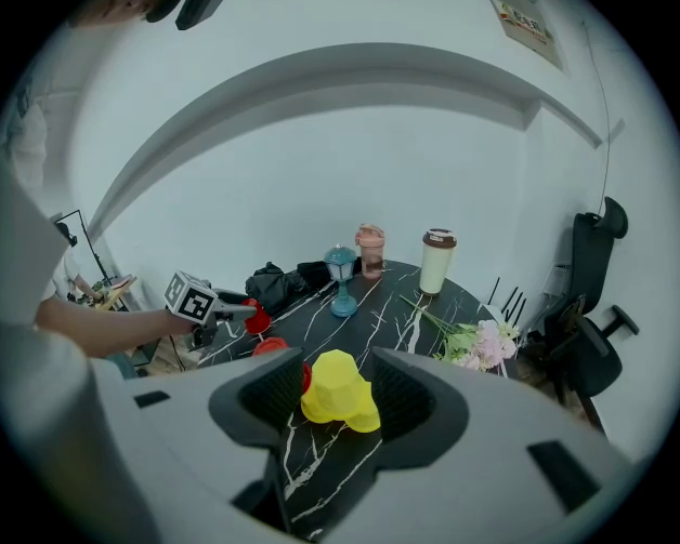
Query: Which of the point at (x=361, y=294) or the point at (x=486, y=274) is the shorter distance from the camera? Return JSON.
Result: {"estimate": "point at (x=361, y=294)"}
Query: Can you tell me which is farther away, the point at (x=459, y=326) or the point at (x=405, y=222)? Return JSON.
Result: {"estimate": "point at (x=405, y=222)"}
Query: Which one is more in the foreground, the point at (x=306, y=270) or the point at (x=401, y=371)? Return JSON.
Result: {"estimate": "point at (x=401, y=371)"}
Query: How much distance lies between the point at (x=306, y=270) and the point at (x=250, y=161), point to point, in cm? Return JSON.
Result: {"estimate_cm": 52.3}
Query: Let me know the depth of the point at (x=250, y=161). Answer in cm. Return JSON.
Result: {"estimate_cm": 54.5}
